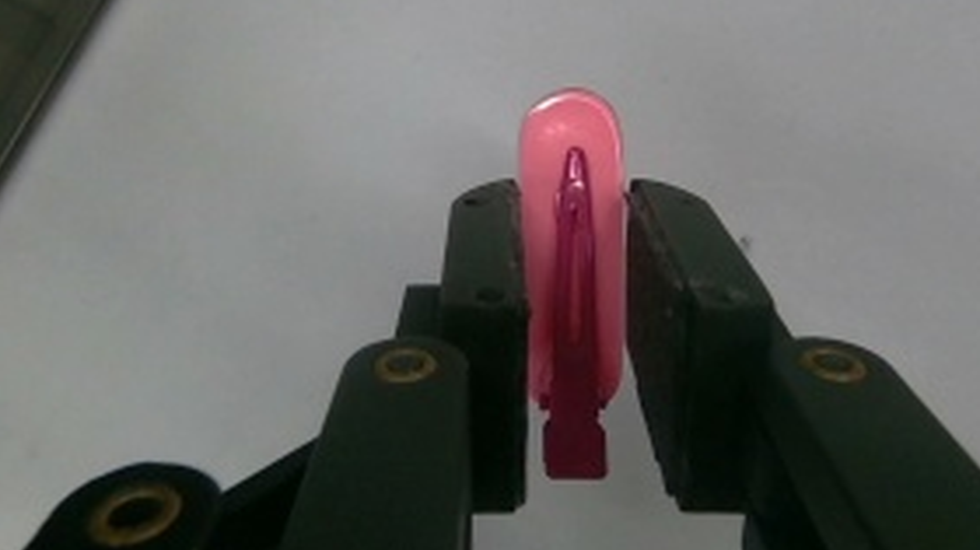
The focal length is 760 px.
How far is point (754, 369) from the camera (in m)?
0.076
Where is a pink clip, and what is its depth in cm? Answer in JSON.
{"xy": [572, 204], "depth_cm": 9.4}
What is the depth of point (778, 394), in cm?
7.0
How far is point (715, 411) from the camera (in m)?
0.077
